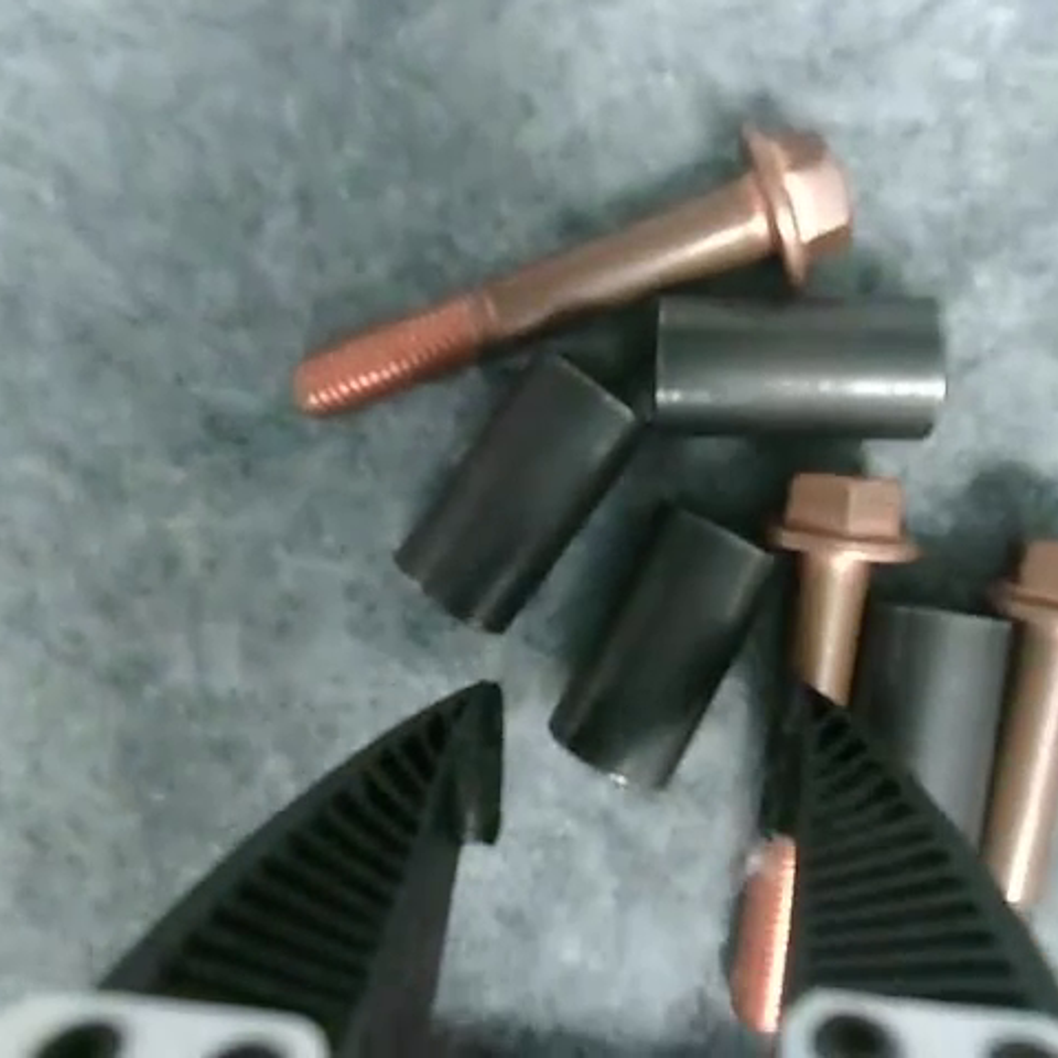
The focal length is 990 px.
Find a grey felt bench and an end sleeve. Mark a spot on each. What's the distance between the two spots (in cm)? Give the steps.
Grey felt bench: pixel (113, 265), depth ≈ 13.7 cm
End sleeve: pixel (803, 366), depth ≈ 11.6 cm
Gap across the image ≈ 9.1 cm
Depth gap = 13.7 - 11.6 = 2.1 cm
Straight-line distance = sqrt(gap across the image^2 + depth gap^2) = sqrt(9.1^2 + 2.1^2) = 9.3 cm
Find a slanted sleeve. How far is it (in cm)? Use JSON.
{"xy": [516, 488], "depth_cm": 12.1}
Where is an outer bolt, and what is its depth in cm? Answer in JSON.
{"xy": [576, 278], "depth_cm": 12.3}
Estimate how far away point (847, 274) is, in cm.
12.8
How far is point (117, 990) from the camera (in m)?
0.07
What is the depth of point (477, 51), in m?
0.13
